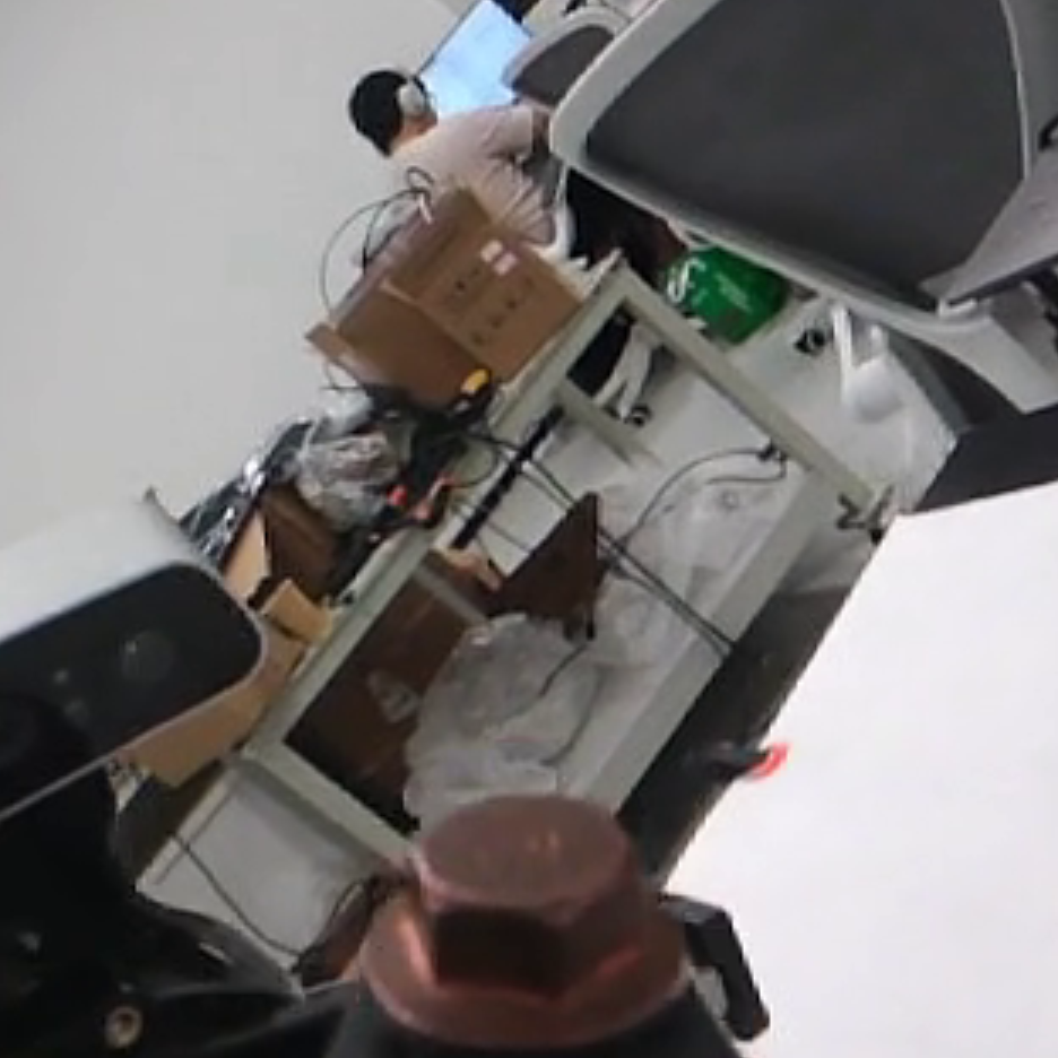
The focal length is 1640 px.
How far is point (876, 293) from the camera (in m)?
1.352
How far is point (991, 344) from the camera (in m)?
1.286
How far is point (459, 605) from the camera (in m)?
2.447
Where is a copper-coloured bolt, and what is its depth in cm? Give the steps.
Pixel: (530, 937)
Edges: (387, 1007), (639, 867)
Size in pixels = sqrt((639 - 387)^2 + (1007 - 867)^2) = 288 px
Physical size ≈ 1.7 cm
Distance = focal length * physical size / size in pixels = 1640 * 1.7 / 288 = 9.7 cm
